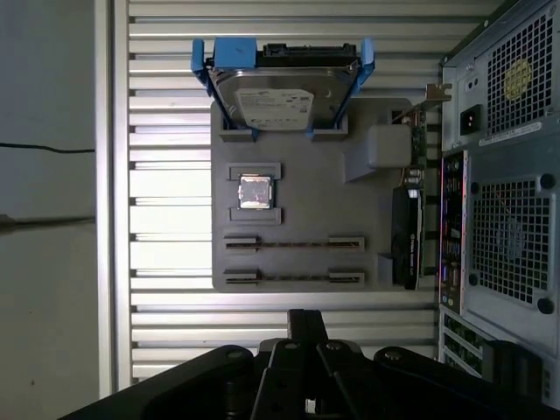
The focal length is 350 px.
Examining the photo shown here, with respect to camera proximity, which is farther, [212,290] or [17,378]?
[17,378]

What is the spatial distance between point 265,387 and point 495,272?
0.265m

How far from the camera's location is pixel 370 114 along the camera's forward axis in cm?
37.1

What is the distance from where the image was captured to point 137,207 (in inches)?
14.87

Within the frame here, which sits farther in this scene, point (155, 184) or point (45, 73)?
point (45, 73)

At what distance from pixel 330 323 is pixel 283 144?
201 millimetres

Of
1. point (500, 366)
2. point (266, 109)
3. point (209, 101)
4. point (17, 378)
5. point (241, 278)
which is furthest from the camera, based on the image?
point (17, 378)

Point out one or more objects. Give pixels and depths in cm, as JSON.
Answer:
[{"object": "ram", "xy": [292, 276], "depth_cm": 36.8}]

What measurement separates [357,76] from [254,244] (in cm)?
19.1

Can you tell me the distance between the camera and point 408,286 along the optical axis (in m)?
0.308

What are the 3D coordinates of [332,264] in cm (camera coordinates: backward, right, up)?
(-37.0, 5.5, -5.4)

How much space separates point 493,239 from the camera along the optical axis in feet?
0.918

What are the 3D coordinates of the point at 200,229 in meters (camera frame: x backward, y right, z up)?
(-0.377, -0.087, -0.017)

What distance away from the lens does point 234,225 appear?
1.201ft

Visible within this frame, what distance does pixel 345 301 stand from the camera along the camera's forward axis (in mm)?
378

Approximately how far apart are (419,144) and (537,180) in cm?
9.6

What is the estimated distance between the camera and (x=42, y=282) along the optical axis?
1.208m

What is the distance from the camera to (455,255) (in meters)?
0.339
